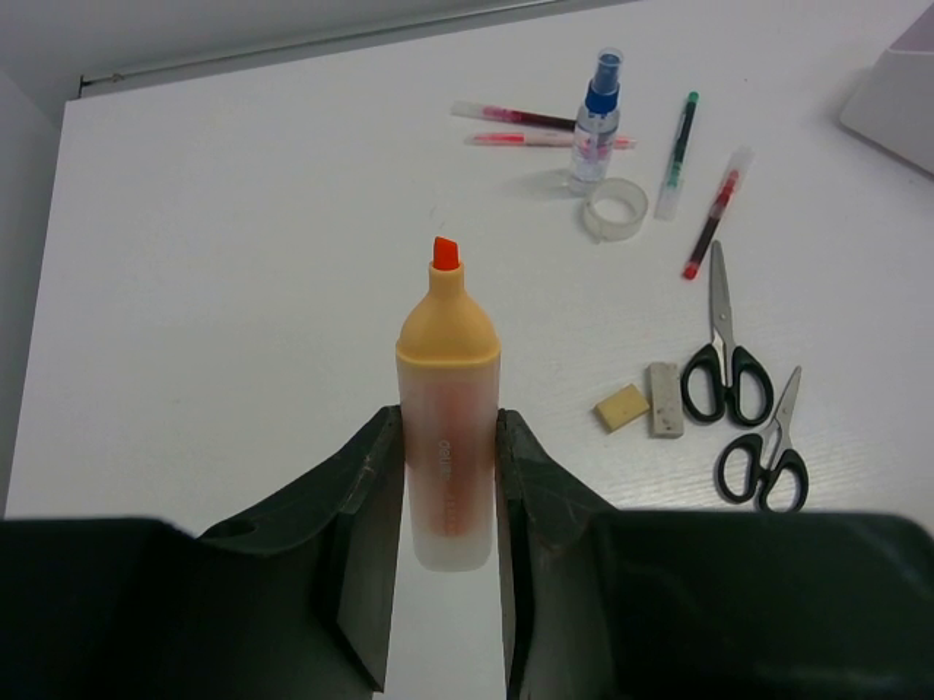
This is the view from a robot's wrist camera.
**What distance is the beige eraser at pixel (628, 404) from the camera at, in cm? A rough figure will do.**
40 cm

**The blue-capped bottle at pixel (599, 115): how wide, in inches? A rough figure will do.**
1 in

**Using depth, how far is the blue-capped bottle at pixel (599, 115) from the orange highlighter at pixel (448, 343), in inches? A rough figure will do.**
14 in

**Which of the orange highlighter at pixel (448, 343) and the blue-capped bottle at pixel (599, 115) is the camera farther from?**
the blue-capped bottle

